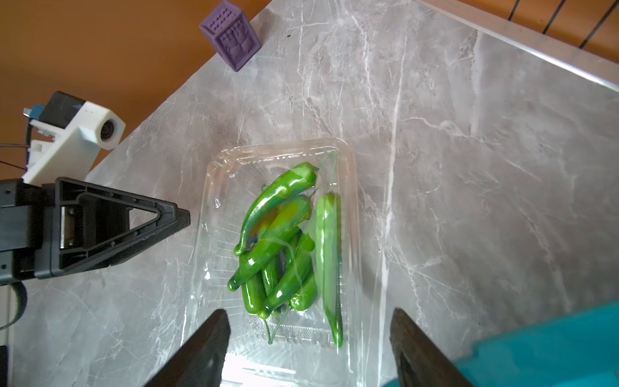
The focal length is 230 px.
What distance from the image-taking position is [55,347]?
298 mm

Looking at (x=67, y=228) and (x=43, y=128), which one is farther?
(x=43, y=128)

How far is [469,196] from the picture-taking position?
0.662 ft

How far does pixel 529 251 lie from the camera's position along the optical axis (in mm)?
177

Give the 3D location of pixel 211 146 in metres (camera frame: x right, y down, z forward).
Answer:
(-0.138, -0.062, 0.324)

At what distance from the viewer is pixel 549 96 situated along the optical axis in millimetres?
208

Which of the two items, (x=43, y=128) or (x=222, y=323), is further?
(x=43, y=128)

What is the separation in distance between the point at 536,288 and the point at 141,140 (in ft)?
1.696

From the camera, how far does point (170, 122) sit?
14.73 inches

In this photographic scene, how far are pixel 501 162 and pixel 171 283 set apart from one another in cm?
36.0

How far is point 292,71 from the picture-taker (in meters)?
0.320

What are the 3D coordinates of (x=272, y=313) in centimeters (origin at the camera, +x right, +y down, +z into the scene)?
(-3.6, 10.7, 22.2)

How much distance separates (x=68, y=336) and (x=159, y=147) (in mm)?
261

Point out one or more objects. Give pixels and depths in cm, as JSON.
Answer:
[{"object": "peppers", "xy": [281, 231], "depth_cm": 19.6}]

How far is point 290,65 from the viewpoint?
32.6cm

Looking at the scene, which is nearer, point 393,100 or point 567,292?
point 567,292

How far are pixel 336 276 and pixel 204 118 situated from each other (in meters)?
0.300

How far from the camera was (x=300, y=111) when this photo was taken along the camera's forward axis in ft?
0.960
